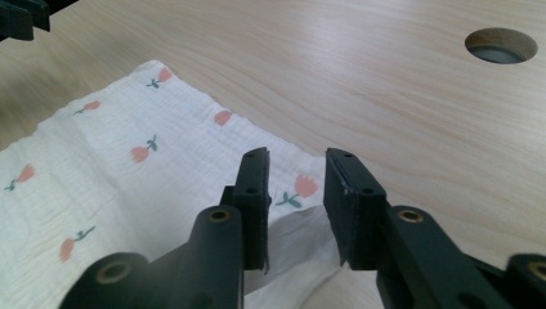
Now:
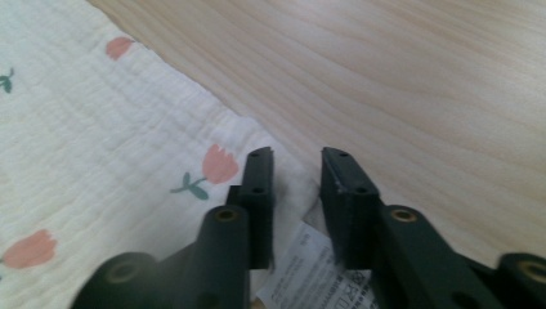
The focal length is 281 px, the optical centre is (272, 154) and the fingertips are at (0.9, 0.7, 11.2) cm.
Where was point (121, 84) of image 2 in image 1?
[228, 141]
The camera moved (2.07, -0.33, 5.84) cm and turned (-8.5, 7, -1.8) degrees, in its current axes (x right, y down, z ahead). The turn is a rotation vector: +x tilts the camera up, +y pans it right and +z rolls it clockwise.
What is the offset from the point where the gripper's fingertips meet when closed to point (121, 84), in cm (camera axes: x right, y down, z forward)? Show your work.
Match in image 1: (228, 141)
Lens distortion: small
Without the rotation = (228, 141) rotated by (8.5, -7, 1.8) degrees = (192, 96)
Disparity in x = 192 - 121 = 71 px
Pixels from centre = 192 - 272 = -80 px
Depth = (focal length * move right - pixels from centre * move ahead) / disparity = (281 * 2.07 - (-80) * 5.84) / 71 = (581.67 - (-467.2)) / 71 = 1048.87 / 71 = 14.8 cm
Right of the camera = (x - centre x) * depth / focal length = (121 - 272) * 14.8 / 281 = -8.0 cm
Down from the camera = (y - centre y) * depth / focal length = (84 - 154) * 14.8 / 281 = -3.7 cm
Offset = (right, down, depth) - fingertips = (-8.0, -3.7, 14.8) - (0.9, 0.7, 11.2) = (-8.9, -4.4, 3.6) cm
Between the fingers? no
